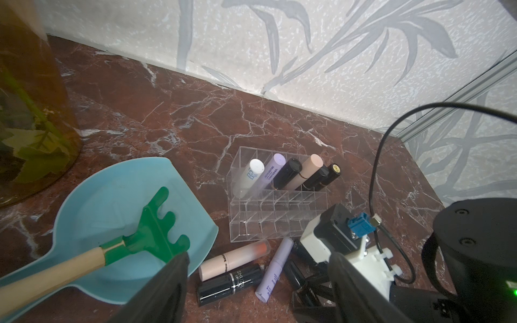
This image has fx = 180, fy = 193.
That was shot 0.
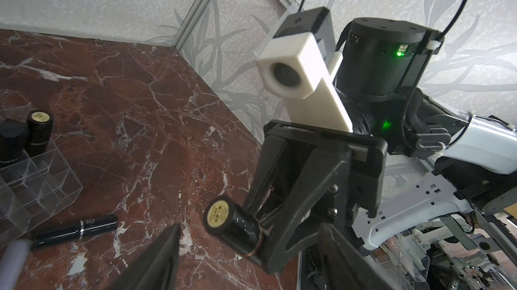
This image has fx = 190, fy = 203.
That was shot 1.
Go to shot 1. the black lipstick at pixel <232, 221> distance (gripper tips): 1.2 centimeters.
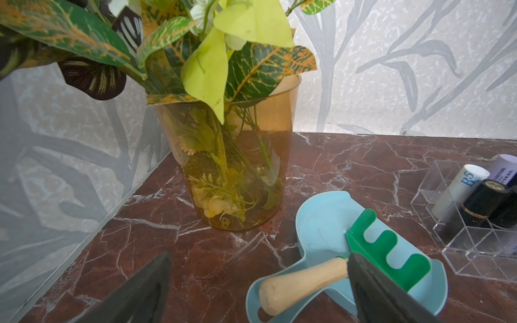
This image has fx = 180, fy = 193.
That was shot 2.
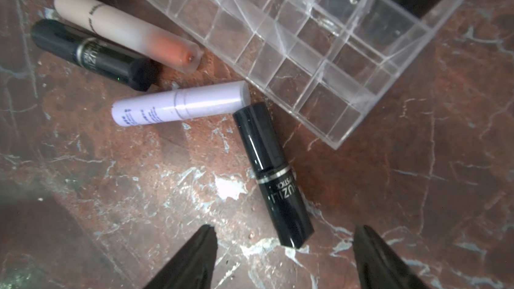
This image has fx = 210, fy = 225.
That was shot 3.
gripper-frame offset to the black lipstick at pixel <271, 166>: 0.8 centimeters left, 1.7 centimeters up and 2.4 centimeters forward.
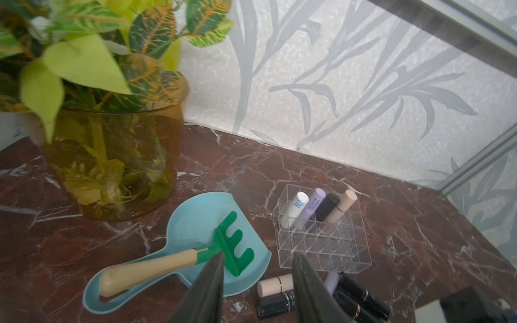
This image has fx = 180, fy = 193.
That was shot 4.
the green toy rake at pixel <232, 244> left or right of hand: Left.
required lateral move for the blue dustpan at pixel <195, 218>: Left.
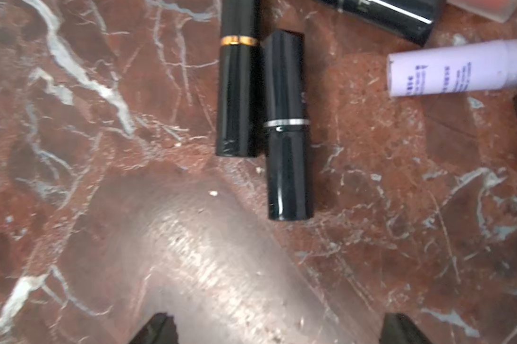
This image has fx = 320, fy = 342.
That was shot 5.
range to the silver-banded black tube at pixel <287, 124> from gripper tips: 6.9 centimeters.
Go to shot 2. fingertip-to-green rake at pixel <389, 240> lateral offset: 13.8 centimeters right.
